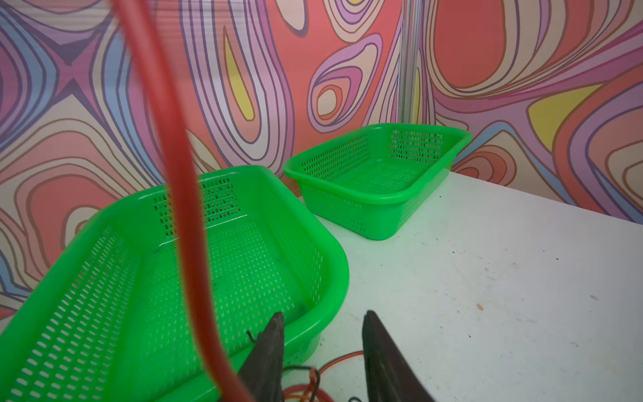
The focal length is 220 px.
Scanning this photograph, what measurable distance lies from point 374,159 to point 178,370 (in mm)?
577

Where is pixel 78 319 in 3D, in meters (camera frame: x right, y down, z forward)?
(-0.239, 0.111, 0.219)

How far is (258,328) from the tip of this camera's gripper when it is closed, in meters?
0.201

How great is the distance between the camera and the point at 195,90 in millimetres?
399

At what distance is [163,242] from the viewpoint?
401mm

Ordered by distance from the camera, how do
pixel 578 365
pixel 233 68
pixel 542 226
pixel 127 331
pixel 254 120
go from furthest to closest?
1. pixel 254 120
2. pixel 233 68
3. pixel 542 226
4. pixel 127 331
5. pixel 578 365

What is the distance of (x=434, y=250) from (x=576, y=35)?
1.372ft

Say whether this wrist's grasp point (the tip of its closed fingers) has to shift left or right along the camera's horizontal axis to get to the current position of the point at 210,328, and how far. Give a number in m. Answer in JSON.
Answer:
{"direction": "left", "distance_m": 0.032}

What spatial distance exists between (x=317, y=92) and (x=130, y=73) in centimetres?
34.2

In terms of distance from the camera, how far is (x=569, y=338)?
8.74 inches

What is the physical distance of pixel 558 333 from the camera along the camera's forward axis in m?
0.228

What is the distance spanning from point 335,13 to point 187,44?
31.2cm

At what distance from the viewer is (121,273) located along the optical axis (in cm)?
30.7

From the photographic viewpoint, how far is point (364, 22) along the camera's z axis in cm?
53.5

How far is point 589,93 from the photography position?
38.4cm

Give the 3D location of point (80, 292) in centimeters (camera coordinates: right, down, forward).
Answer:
(-25.3, 9.3, 23.4)

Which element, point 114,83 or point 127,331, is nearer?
point 127,331

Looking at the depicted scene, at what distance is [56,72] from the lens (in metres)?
0.306

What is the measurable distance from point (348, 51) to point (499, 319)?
55.4cm

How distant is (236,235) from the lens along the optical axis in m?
0.416

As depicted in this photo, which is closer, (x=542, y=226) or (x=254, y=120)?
(x=542, y=226)

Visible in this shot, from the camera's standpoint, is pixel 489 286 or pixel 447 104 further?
pixel 447 104

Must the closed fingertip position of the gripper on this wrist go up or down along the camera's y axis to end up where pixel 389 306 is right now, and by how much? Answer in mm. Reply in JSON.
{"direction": "down", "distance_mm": 72}

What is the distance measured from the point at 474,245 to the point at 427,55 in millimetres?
487

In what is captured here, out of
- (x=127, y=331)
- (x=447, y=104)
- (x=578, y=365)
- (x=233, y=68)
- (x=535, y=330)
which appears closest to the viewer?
(x=578, y=365)

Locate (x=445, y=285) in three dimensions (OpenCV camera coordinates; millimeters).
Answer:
(156, 105, 287)

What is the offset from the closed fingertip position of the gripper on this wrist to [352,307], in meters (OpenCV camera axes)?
(0.036, 0.074, 0.178)
